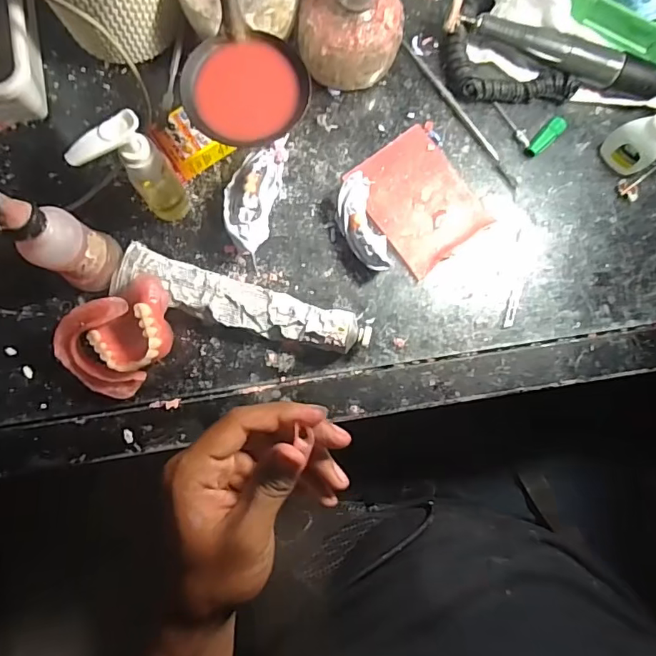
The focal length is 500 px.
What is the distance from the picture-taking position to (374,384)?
14.77 inches

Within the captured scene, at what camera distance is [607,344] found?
38.4 centimetres

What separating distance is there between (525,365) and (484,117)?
198mm

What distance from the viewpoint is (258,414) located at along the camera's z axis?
28.7cm

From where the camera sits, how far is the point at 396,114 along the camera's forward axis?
0.398 meters

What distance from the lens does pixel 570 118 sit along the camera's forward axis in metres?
0.402

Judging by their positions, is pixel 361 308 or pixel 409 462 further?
pixel 409 462

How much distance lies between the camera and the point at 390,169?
0.389 meters

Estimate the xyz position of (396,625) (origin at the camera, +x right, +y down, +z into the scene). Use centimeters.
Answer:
(4.4, 19.0, 32.1)

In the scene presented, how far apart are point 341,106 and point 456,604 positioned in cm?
36.9

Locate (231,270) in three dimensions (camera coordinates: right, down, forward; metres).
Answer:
(-0.073, -0.043, 0.378)

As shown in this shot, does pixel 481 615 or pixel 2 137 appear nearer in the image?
pixel 481 615

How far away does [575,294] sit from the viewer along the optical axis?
38.5cm

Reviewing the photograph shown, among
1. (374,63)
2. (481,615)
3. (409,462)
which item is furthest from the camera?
(409,462)

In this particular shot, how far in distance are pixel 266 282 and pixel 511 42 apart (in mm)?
262

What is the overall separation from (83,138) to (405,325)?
0.240 meters

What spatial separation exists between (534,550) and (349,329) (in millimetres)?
217

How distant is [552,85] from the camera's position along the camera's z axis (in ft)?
1.271

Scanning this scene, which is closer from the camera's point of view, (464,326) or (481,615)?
(481,615)

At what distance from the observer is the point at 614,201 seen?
395mm

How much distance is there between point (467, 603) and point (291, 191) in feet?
1.030

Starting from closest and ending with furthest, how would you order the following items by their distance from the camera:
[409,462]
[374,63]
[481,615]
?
[481,615] < [374,63] < [409,462]

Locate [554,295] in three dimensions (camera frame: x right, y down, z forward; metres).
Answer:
(0.174, -0.025, 0.385)
